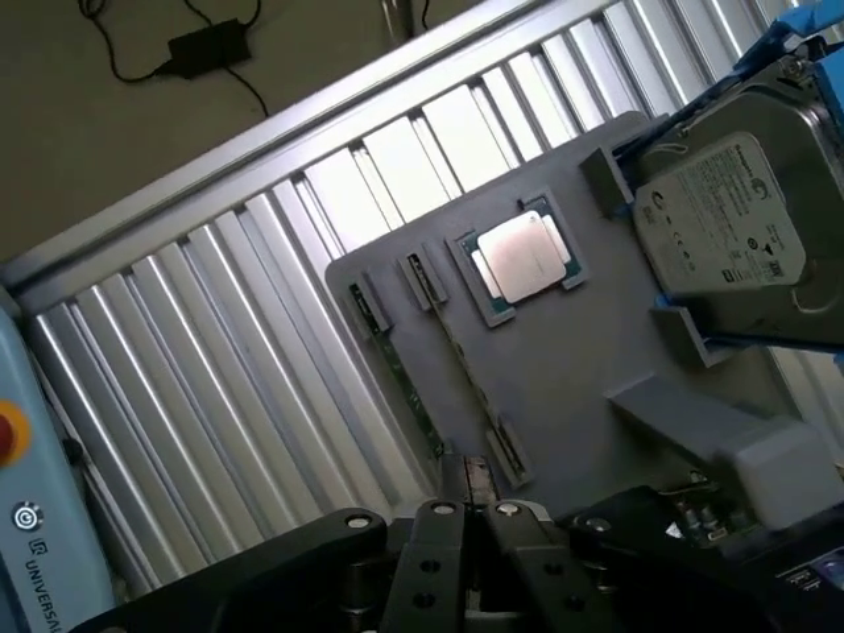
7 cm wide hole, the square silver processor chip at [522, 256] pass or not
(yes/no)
yes

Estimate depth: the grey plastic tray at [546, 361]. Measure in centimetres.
The camera is 30.2 cm from the grey plastic tray at [546, 361].

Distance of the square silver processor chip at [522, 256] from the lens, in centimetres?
28.6 cm, roughly.

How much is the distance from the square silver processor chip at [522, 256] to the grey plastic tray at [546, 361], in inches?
Looks like 2.5 in.

